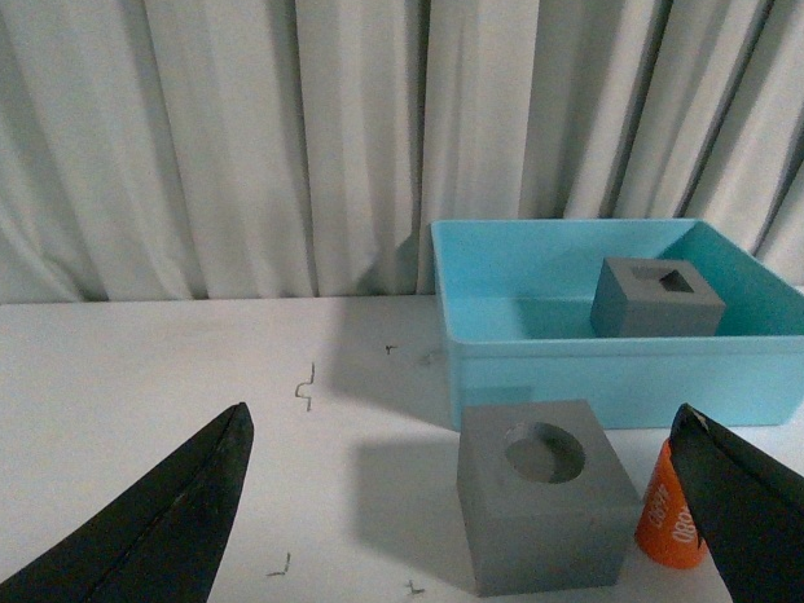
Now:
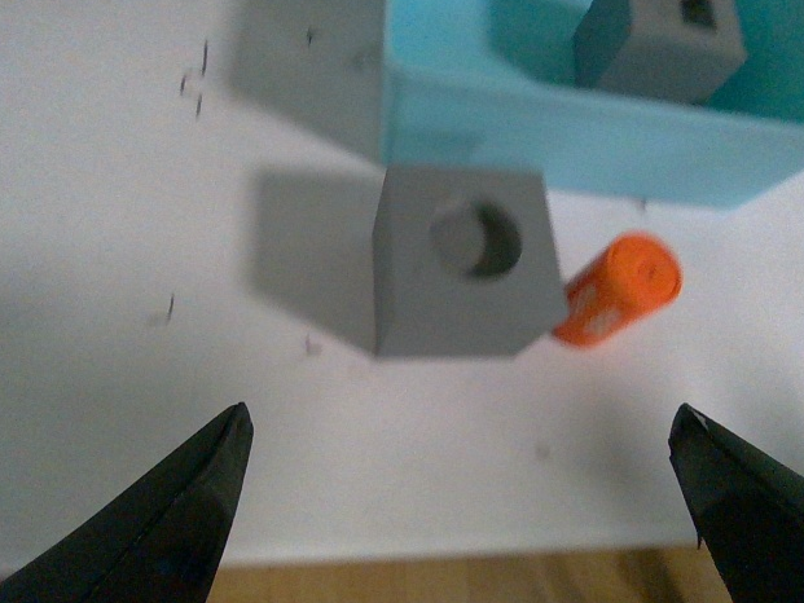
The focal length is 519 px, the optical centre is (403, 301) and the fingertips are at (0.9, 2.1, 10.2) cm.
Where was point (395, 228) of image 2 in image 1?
[476, 449]
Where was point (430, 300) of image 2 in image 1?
[517, 503]
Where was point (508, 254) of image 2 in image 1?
[575, 462]
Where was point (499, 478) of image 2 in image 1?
out of view
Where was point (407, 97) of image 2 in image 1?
[469, 364]
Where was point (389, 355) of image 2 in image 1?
[489, 592]
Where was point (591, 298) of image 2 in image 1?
[665, 503]
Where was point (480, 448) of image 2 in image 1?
out of view
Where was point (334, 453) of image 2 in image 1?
out of view
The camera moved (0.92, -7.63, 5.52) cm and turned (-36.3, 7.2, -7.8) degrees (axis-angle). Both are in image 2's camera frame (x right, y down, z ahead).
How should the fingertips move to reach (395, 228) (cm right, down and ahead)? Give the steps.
Same point in image 1: (476, 449)
Lens distortion: small
Without the rotation = (476, 449) rotated by (36.3, -7.2, 7.8) degrees = (412, 113)
Shift in y = 113 - 228 = -115 px
Pixels from centre = 113 - 301 = -188 px
Depth = (focal length * move down - pixels from centre * move ahead) / shift = (519 * (-7.63) - (-188) * 5.52) / (-115) = (-3959.97 - (-1037.76)) / (-115) = -2922.21 / (-115) = 25.4 cm
Right of the camera = (x - centre x) * depth / focal length = (395 - 403) * 25.4 / 519 = -0.4 cm
Down from the camera = (y - centre y) * depth / focal length = (228 - 301) * 25.4 / 519 = -3.6 cm
Offset = (right, down, depth) - fingertips = (-0.4, -3.6, 25.4) - (0.9, 2.1, 10.2) = (-1.3, -5.7, 15.2) cm
If I closed now, would that point be between the fingertips? no
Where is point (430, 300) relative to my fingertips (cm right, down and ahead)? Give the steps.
Same point in image 1: (517, 503)
Lens distortion: small
Without the rotation = (517, 503) rotated by (36.3, -7.2, 7.8) degrees = (441, 170)
Shift in y = 170 - 300 = -130 px
Pixels from centre = 170 - 301 = -131 px
Depth = (focal length * move down - pixels from centre * move ahead) / shift = (519 * (-7.63) - (-131) * 5.52) / (-130) = (-3959.97 - (-723.12)) / (-130) = -3236.85 / (-130) = 24.9 cm
Right of the camera = (x - centre x) * depth / focal length = (430 - 403) * 24.9 / 519 = 1.3 cm
Down from the camera = (y - centre y) * depth / focal length = (300 - 301) * 24.9 / 519 = 0.0 cm
Offset = (right, down, depth) - fingertips = (1.3, 0.0, 24.9) - (0.9, 2.1, 10.2) = (0.4, -2.1, 14.7) cm
If I closed now, would that point be between the fingertips? no
